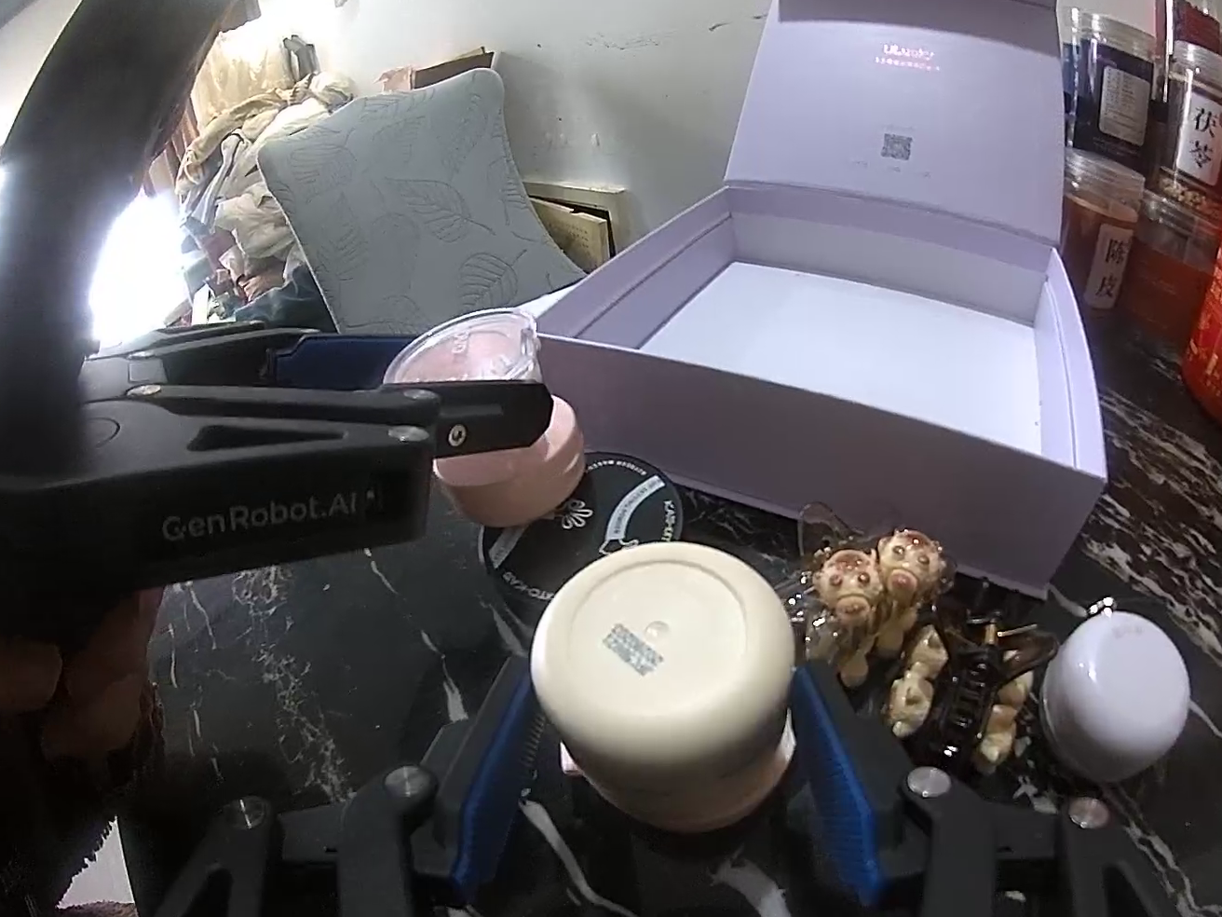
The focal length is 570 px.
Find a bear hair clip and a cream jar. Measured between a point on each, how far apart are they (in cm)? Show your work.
Bear hair clip: pixel (906, 568), depth ≈ 14.6 cm
Cream jar: pixel (659, 676), depth ≈ 10.3 cm
Difference across the image ≈ 6.8 cm
Depth difference = 14.6 - 10.3 = 4.3 cm
Straight-line distance = √(difference across the image² + depth difference²) = √(6.8² + 4.3²) = 8.0 cm
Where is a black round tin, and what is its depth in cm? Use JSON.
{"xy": [576, 527], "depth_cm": 18.1}
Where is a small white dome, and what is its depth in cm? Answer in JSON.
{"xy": [1113, 696], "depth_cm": 11.6}
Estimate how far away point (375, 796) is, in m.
0.069
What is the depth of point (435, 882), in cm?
6.1
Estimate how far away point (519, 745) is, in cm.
9.8
